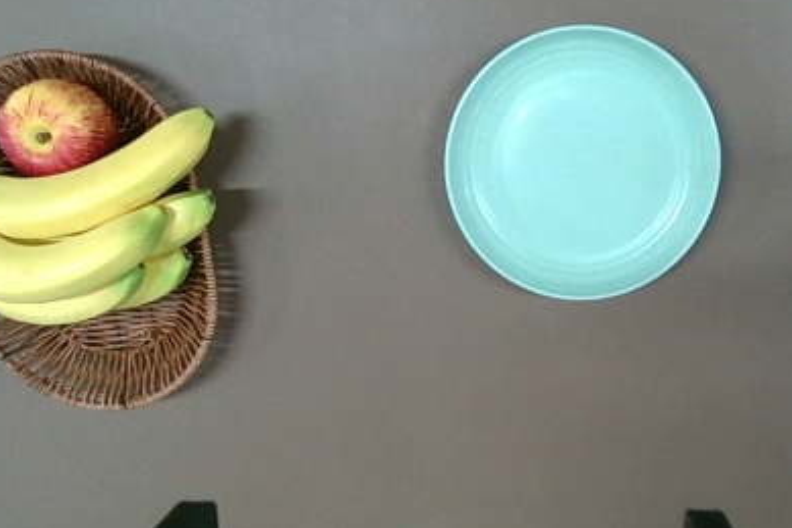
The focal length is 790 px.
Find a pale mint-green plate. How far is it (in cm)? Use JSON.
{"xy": [583, 145], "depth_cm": 58.7}
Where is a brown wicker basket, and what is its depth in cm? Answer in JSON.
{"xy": [121, 359], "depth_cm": 64.4}
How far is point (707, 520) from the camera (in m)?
0.14
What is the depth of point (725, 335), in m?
0.62
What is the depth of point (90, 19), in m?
0.59
